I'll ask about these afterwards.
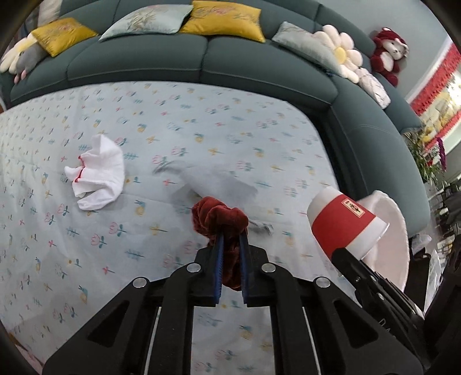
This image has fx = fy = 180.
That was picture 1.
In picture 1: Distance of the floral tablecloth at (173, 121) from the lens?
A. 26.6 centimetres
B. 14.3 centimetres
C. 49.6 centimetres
A. 26.6 centimetres
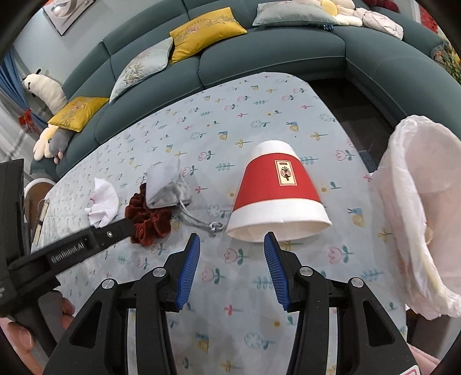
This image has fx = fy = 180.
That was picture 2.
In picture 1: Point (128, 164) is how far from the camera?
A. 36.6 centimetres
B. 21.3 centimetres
B. 21.3 centimetres
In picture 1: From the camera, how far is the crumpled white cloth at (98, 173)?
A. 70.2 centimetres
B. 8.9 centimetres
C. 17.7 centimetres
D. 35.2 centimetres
C. 17.7 centimetres
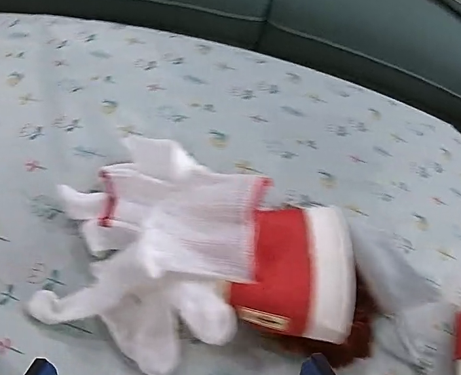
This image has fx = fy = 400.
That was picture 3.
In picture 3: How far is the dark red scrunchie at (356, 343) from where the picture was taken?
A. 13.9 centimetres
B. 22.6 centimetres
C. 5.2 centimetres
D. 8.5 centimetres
B. 22.6 centimetres
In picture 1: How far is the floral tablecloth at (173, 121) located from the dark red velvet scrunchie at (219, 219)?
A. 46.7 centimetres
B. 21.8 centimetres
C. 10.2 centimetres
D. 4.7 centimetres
B. 21.8 centimetres
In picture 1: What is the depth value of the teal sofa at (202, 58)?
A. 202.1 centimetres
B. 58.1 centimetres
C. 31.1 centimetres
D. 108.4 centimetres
B. 58.1 centimetres
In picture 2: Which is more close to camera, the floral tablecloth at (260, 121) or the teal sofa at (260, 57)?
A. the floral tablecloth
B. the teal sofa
A. the floral tablecloth
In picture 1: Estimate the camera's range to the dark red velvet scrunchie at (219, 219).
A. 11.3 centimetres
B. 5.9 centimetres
A. 11.3 centimetres
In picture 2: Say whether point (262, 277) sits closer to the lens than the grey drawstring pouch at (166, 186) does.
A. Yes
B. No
A. Yes
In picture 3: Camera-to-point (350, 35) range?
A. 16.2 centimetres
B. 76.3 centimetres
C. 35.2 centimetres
B. 76.3 centimetres
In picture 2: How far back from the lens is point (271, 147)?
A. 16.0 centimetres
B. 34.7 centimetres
A. 16.0 centimetres
